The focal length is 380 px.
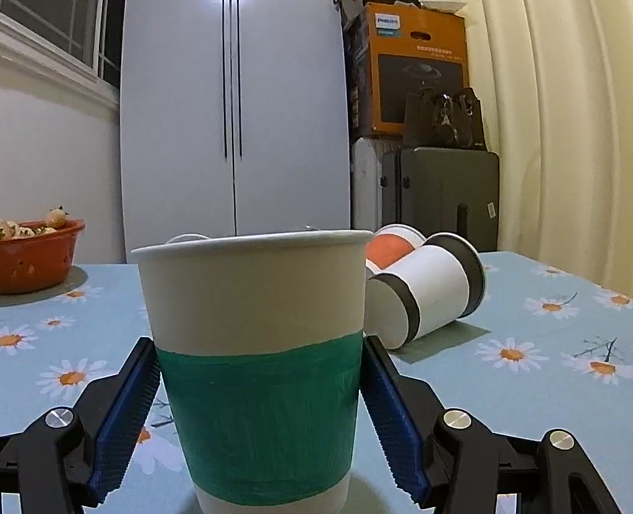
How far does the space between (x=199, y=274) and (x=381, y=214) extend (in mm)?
1395

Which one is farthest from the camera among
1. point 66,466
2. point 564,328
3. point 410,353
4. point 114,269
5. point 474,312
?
point 114,269

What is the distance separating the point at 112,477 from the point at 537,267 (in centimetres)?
56.7

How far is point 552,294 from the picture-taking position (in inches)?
14.83

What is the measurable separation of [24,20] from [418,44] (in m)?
1.377

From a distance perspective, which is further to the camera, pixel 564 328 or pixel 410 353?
pixel 564 328

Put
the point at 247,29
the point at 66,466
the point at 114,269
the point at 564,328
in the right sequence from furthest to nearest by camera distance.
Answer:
the point at 247,29 > the point at 114,269 > the point at 564,328 > the point at 66,466

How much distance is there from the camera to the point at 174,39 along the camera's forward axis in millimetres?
1403

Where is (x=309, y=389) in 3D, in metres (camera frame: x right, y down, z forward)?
(-0.001, 0.033, 0.091)

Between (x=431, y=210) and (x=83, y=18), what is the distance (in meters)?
1.505

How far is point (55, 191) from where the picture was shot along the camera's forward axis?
0.985m

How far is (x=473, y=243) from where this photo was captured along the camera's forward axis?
4.053ft

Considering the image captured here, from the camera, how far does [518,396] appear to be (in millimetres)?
196

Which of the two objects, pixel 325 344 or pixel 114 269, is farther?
pixel 114 269

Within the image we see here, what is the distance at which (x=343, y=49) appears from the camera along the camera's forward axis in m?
1.531

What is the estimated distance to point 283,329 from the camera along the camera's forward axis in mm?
87

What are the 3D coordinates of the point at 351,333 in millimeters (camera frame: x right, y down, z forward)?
(10, 20, 100)

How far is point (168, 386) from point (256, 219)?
1552 mm

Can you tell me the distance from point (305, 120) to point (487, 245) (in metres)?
0.901

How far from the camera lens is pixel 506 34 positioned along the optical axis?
1036mm

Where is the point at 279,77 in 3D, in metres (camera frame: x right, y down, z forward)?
(-0.139, -0.771, 1.516)

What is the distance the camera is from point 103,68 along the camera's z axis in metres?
1.296

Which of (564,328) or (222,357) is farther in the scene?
(564,328)
